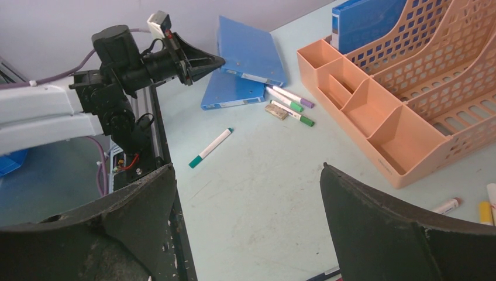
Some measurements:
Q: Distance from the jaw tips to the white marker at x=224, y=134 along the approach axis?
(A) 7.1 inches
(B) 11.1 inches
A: B
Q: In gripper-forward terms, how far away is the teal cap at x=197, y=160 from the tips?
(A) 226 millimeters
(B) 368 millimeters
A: A
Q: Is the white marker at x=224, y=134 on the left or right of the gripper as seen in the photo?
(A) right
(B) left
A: B
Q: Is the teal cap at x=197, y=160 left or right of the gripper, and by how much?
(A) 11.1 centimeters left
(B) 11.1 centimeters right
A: A
